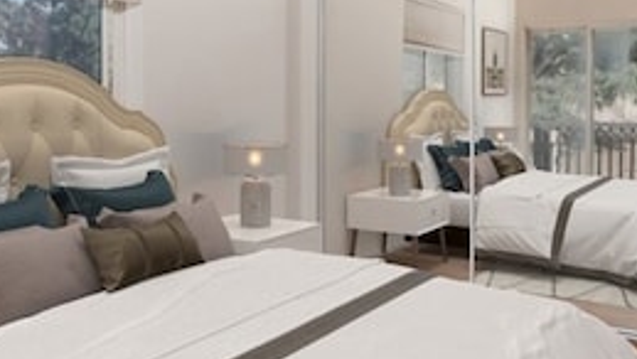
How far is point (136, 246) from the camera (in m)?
2.645
